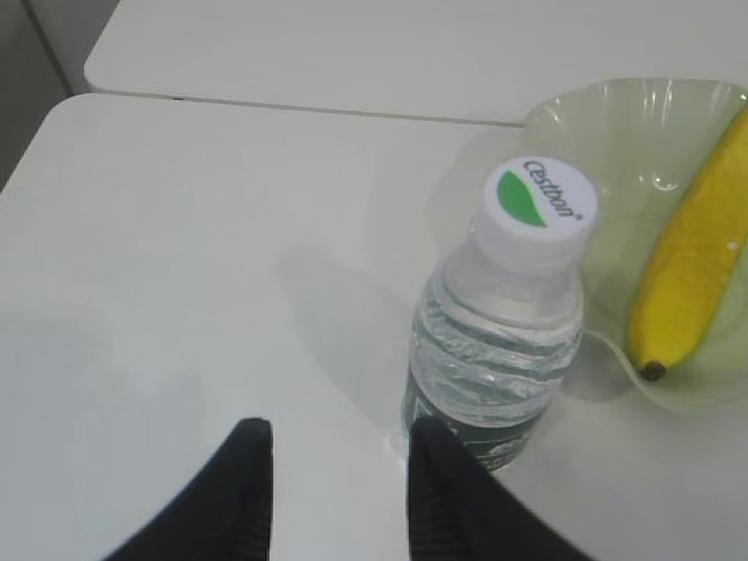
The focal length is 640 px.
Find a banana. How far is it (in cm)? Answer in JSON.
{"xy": [693, 259], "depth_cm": 33.7}
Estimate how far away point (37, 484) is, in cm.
31.8
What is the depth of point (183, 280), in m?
0.39
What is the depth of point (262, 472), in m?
0.10
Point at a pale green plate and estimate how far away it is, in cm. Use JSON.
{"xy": [638, 134], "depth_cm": 39.6}
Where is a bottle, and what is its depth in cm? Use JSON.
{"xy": [498, 312], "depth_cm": 20.3}
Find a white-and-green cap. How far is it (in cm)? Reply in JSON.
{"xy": [533, 224], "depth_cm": 17.0}
